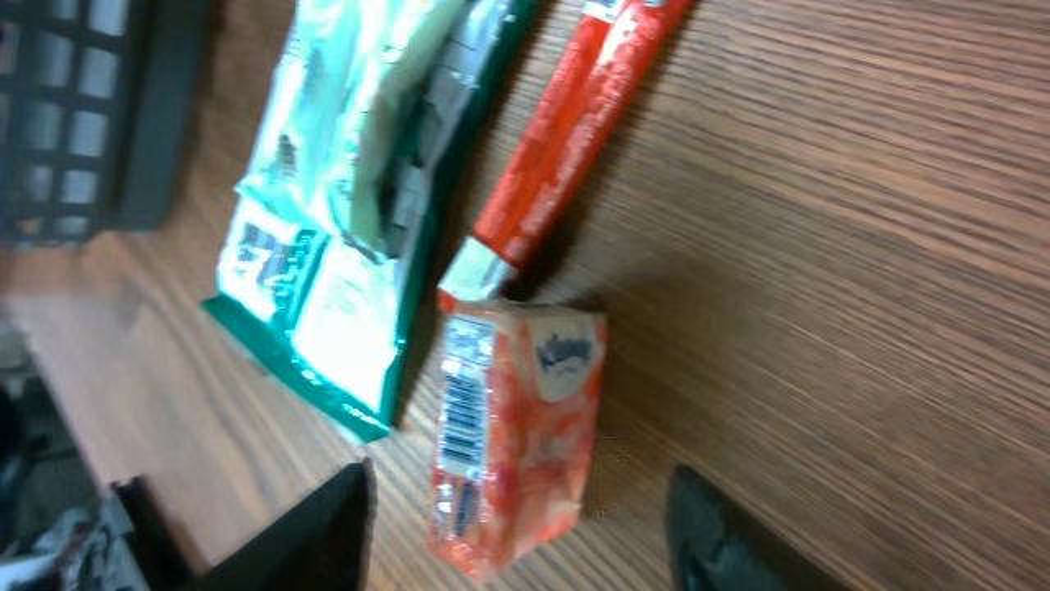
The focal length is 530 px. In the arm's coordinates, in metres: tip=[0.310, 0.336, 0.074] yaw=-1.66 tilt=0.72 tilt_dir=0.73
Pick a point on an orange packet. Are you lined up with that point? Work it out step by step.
Orange packet: pixel (522, 361)
Spot straight below the gripper: (667, 414)
Offset right in the picture ≈ -0.022 m
Offset up in the picture ≈ 0.019 m
Picture right, in the arm's axes = (cos(yaw), sin(yaw)) = (cos(-1.66), sin(-1.66)) = (-0.089, -0.996)
Picture up, in the arm's axes = (-sin(yaw), cos(yaw)) = (0.996, -0.089)
Move = offset right × picture right + offset up × picture up = -0.022 × (-0.089, -0.996) + 0.019 × (0.996, -0.089) = (0.021, 0.020) m
Goal = tip + move = (0.310, 0.336) + (0.021, 0.020) = (0.331, 0.356) m
Distance to move = √(0.021² + 0.020²) = 0.029 m
Lined up (within 0.02 m)? 0.029 ≥ 0.02, so no
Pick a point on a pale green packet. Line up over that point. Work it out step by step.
Pale green packet: pixel (325, 337)
Spot straight below the gripper: (667, 414)
Offset right in the picture ≈ -0.153 m
Offset up in the picture ≈ 0.020 m
Picture right, in the arm's axes = (cos(yaw), sin(yaw)) = (cos(-1.66), sin(-1.66)) = (-0.089, -0.996)
Picture up, in the arm's axes = (-sin(yaw), cos(yaw)) = (0.996, -0.089)
Move = offset right × picture right + offset up × picture up = -0.153 × (-0.089, -0.996) + 0.020 × (0.996, -0.089) = (0.034, 0.151) m
Goal = tip + move = (0.310, 0.336) + (0.034, 0.151) = (0.344, 0.487) m
Distance to move = √(0.034² + 0.151²) = 0.155 m
Lined up to begin with (within 0.02 m)? 0.155 ≥ 0.02, so no
